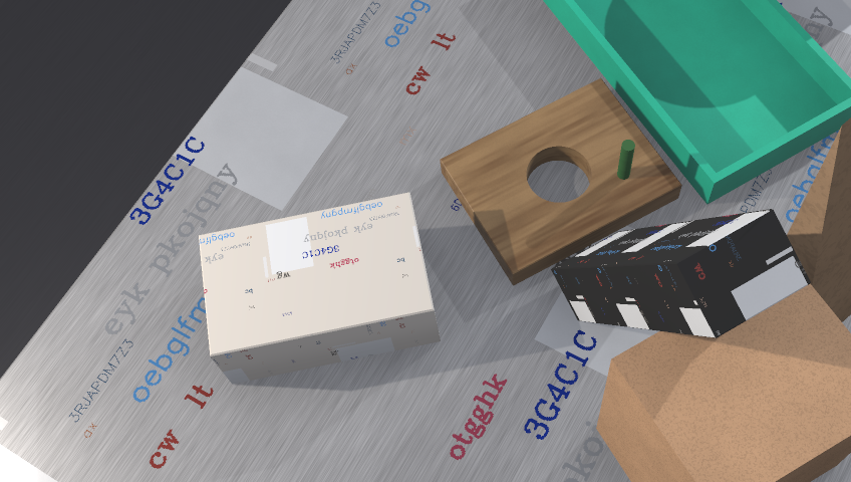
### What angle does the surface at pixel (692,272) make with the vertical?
63 deg

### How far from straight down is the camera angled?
27 deg

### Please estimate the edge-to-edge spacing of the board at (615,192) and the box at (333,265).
1.2 inches

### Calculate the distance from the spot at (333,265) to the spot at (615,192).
6.5 inches

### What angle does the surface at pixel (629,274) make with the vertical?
0 deg

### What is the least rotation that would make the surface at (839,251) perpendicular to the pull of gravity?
79 deg

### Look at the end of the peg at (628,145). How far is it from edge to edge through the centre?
0.3 inches

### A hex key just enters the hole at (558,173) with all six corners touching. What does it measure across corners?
1.5 inches

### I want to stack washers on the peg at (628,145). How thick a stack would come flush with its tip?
1.2 inches

